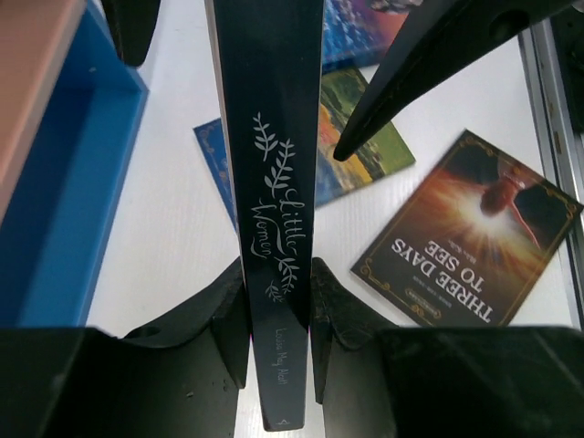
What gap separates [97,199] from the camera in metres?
0.382

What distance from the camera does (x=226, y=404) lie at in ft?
0.284

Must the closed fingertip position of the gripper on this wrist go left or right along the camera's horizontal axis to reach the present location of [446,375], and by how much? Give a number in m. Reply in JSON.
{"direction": "right", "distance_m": 0.019}

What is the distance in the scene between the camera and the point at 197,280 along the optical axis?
35.9 centimetres

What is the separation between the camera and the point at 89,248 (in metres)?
0.365

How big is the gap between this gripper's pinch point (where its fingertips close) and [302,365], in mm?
42

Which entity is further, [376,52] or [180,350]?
[376,52]

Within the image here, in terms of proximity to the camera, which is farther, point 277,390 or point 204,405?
point 277,390

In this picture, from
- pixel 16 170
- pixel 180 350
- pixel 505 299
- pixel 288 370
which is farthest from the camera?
pixel 505 299

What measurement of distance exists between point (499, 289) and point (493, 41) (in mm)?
308

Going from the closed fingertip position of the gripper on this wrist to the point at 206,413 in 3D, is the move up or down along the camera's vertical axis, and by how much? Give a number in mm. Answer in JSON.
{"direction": "down", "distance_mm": 22}

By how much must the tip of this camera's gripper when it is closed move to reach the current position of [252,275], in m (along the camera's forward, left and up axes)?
(-0.040, 0.007, 0.001)

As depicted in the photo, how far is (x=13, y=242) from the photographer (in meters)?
0.369

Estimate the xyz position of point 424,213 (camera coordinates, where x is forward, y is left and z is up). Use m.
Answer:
(0.365, -0.133, 0.011)

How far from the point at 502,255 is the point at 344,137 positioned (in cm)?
28.4

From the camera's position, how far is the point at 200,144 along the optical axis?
0.400 metres

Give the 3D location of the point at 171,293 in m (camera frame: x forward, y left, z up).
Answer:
(0.356, 0.123, -0.069)

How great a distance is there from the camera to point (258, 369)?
14.1 centimetres

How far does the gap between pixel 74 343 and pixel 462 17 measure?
10.3cm

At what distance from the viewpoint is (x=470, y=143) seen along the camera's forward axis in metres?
0.388

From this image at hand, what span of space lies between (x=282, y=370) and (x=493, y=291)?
0.274 m

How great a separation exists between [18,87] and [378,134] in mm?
330

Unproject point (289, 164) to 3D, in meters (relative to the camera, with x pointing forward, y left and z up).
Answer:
(0.089, 0.001, 0.015)

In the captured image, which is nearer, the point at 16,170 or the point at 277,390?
the point at 277,390

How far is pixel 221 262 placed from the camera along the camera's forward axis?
1.194 ft

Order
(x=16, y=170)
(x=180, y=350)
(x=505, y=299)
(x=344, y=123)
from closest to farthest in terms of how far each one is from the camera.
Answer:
1. (x=180, y=350)
2. (x=16, y=170)
3. (x=505, y=299)
4. (x=344, y=123)

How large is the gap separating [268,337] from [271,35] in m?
0.099
